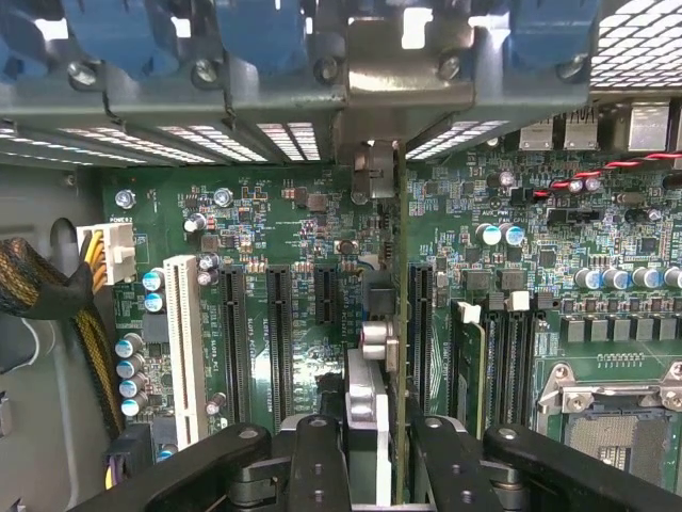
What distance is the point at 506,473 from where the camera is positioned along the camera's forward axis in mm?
93

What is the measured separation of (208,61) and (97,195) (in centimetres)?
13.9

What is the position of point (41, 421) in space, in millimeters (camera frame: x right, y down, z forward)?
(-108, 58, 150)

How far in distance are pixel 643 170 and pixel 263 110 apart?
178 millimetres

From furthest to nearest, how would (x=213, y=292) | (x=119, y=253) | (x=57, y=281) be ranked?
(x=213, y=292)
(x=119, y=253)
(x=57, y=281)

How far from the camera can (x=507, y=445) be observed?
0.095 metres

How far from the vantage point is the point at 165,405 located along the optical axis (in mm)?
192

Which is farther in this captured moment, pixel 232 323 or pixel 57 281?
pixel 232 323

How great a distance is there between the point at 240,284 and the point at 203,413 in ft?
0.197

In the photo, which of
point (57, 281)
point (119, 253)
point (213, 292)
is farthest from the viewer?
point (213, 292)

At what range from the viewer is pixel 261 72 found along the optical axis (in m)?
0.068

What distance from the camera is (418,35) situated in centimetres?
6.9

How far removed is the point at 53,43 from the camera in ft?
0.218

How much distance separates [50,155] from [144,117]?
0.068 m

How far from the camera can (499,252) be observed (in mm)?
186

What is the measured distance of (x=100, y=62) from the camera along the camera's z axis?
6.8 centimetres

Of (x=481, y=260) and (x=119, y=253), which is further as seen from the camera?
(x=481, y=260)

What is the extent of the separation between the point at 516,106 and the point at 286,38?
42 mm

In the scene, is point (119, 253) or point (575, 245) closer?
point (119, 253)

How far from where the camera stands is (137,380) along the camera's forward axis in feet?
0.611

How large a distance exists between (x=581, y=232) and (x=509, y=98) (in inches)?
5.43

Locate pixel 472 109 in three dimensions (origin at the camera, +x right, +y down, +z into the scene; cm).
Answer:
(2.4, -2.7, 7.6)

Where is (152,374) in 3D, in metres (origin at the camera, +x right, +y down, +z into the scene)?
(-0.085, 0.052, 0.189)
